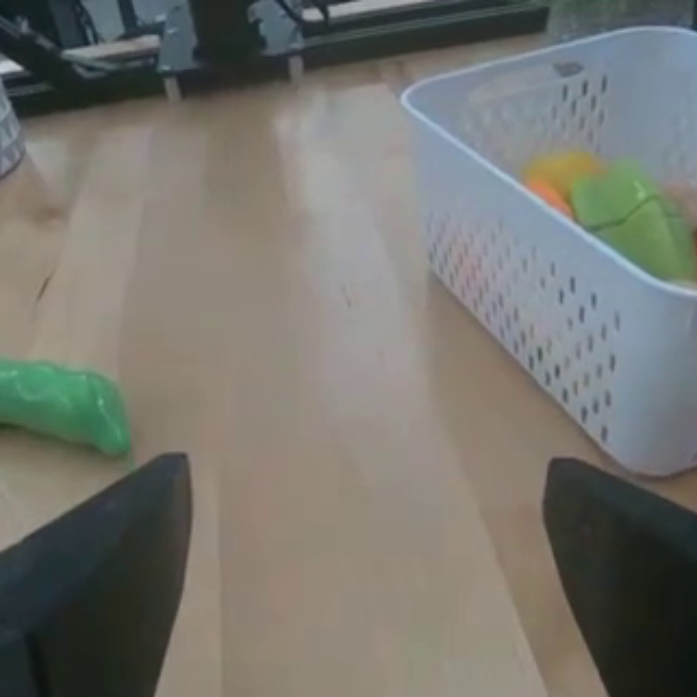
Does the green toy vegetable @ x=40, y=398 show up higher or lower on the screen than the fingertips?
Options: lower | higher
higher

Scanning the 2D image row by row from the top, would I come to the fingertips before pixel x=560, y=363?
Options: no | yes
no

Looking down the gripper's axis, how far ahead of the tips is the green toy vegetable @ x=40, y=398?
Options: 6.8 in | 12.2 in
6.8 in

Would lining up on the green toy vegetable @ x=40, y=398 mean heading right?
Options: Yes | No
No

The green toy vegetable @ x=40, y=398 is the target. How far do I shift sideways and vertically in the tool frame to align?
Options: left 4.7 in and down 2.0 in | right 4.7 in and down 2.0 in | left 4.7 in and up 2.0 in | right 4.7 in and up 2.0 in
left 4.7 in and down 2.0 in

